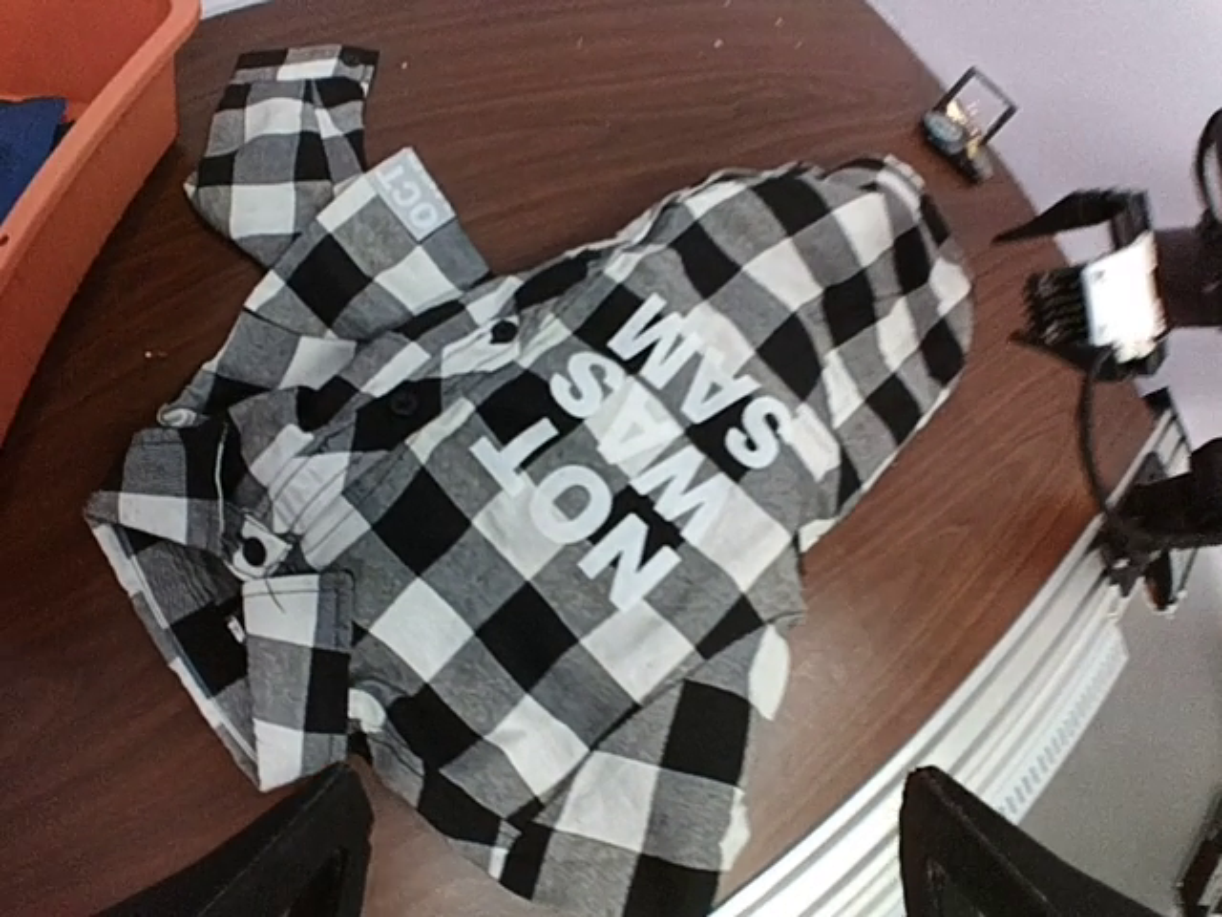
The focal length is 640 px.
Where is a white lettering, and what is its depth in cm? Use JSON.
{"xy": [621, 545], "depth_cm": 29.0}
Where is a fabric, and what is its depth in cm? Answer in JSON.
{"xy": [461, 516], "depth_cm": 28.5}
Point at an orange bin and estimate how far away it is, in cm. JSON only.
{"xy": [128, 104], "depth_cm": 20.7}
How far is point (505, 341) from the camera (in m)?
0.29
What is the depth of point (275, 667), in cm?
23.8
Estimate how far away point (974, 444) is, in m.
0.44
